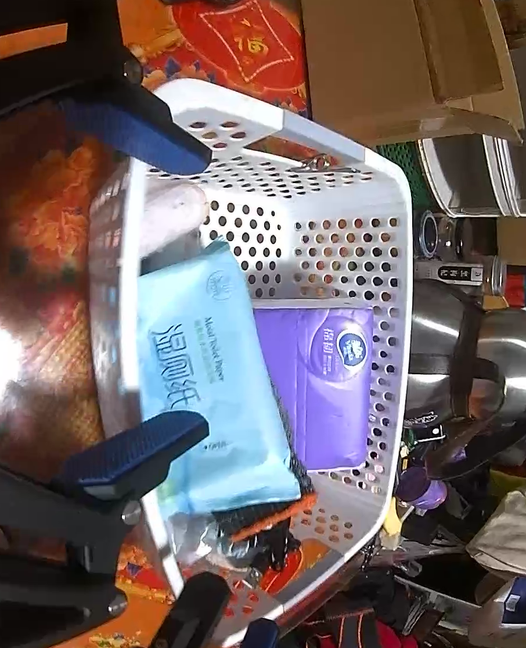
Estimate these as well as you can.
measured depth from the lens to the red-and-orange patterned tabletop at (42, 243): 18.8 cm
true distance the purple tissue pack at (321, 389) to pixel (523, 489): 70.7 cm
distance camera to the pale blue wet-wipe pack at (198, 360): 18.3 cm
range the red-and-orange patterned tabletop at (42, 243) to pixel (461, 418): 37.3 cm
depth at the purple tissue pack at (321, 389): 22.7 cm
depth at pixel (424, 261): 46.2 cm
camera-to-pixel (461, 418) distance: 29.7 cm
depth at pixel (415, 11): 19.8 cm
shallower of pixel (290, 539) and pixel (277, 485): Pixel (277, 485)
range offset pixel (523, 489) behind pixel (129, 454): 48.4 cm
